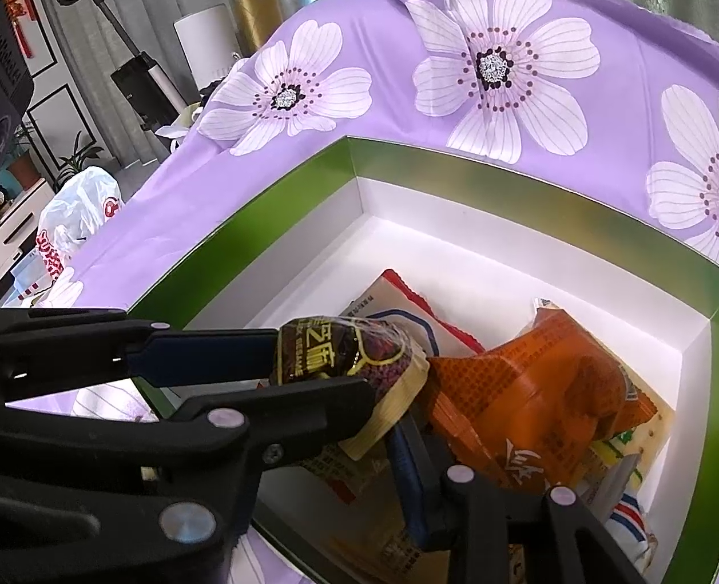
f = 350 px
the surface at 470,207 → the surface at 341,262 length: 0.096 m
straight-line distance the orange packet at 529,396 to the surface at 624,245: 0.122 m
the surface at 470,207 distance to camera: 0.207 m
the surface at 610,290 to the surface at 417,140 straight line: 0.299 m
